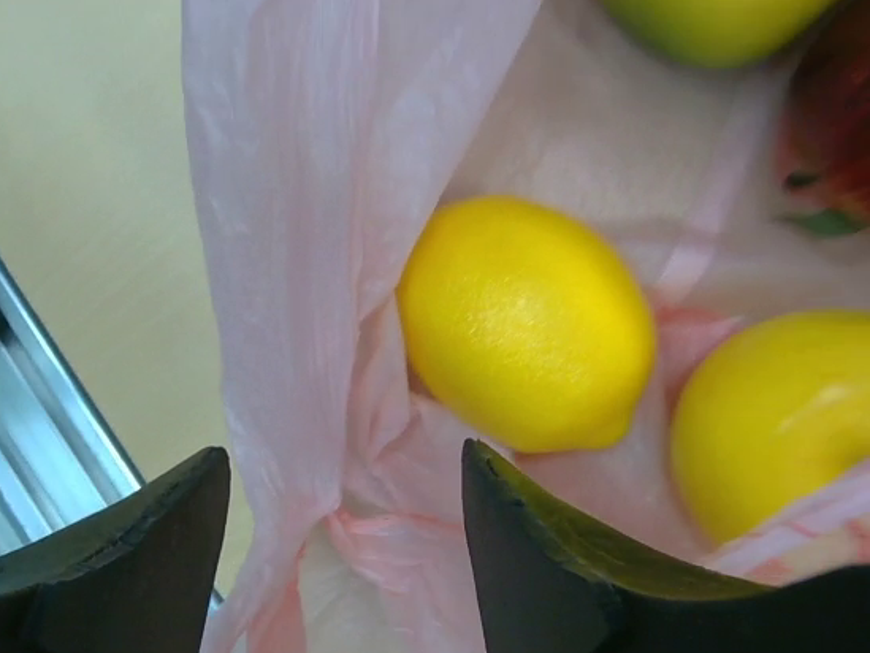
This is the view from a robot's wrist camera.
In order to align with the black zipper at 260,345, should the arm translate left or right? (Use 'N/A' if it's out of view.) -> N/A
Going 2.3 cm along the direction the fingers point: short of the yellow lemon at 530,322 still? Answer yes or no. (Use 'N/A' if it's out of view.) -> yes
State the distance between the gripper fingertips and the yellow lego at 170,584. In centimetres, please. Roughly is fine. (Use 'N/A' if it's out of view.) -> N/A
Would you say the yellow-orange round fruit at 767,420 is less than 20 cm from the gripper's fingertips? Answer yes or no. (Use 'N/A' if it's out of view.) -> yes
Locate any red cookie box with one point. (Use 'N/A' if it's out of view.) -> N/A
